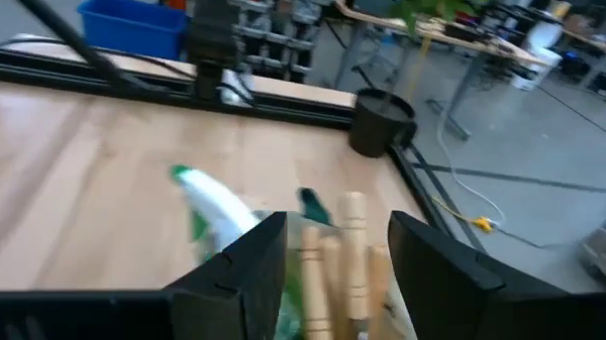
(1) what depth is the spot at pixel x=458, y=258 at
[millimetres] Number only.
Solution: 70
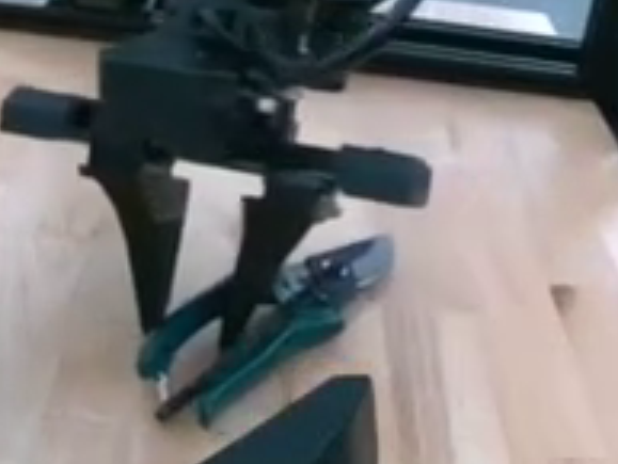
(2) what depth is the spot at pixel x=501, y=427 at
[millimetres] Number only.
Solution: 442
